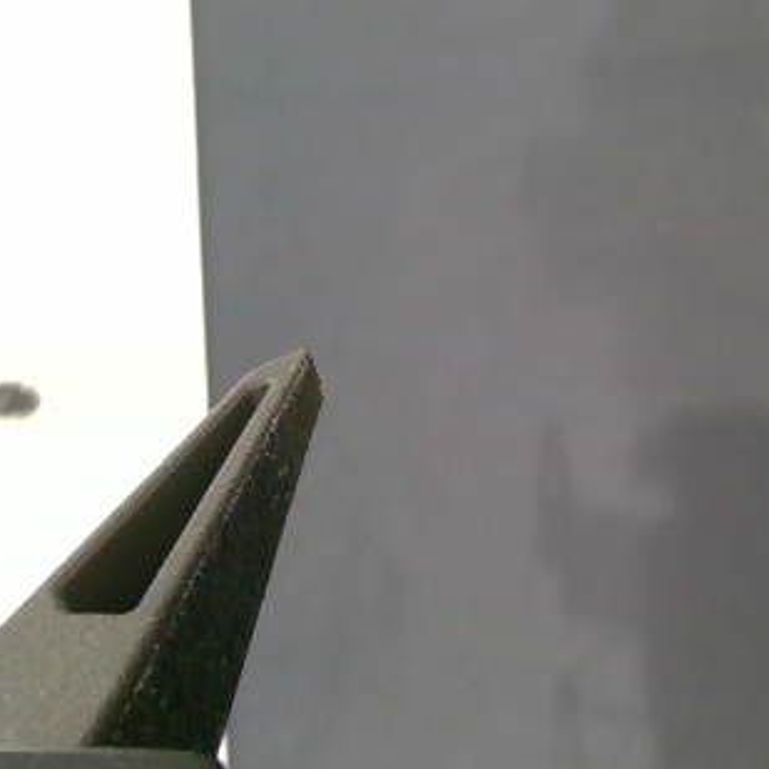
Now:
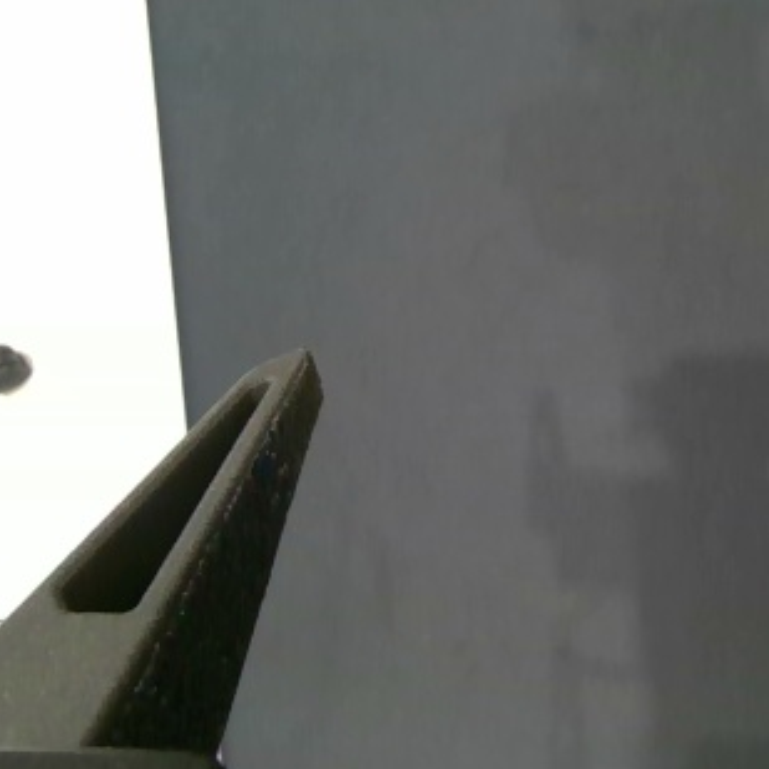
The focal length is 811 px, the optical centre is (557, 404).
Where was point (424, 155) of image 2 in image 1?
[441, 188]
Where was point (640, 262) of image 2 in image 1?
[649, 294]
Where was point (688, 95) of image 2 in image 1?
[697, 135]
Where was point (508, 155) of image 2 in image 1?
[523, 189]
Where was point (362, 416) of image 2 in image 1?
[372, 440]
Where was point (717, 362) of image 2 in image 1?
[723, 393]
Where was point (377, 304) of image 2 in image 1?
[390, 331]
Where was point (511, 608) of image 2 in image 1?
[513, 635]
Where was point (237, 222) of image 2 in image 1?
[259, 249]
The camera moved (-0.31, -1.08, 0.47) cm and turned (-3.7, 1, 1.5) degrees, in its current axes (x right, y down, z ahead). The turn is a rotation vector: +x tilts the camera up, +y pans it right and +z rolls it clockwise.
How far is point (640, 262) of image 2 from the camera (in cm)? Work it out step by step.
Match in image 1: (649, 294)
Lens distortion: small
Corrected for the turn = (649, 294) rotated by (3.7, -1, -1.5) degrees = (632, 238)
Parallax in y = 238 - 262 = -24 px
Pixels from centre = 238 - 404 = -166 px
Depth = (focal length · move down - pixels from centre · move ahead) / parallax = (811 · (-1.08) - (-166) · 0.47) / (-24) = (-875.88 - (-78.02)) / (-24) = -797.86 / (-24) = 33.2 cm
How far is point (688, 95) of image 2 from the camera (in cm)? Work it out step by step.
Match in image 1: (697, 135)
Lens distortion: small
Corrected for the turn = (697, 135) rotated by (3.7, -1, -1.5) degrees = (678, 73)
Parallax in y = 73 - 95 = -22 px
Pixels from centre = 73 - 404 = -331 px
Depth = (focal length · move down - pixels from centre · move ahead) / parallax = (811 · (-1.08) - (-331) · 0.47) / (-22) = (-875.88 - (-155.57)) / (-22) = -720.31 / (-22) = 32.7 cm
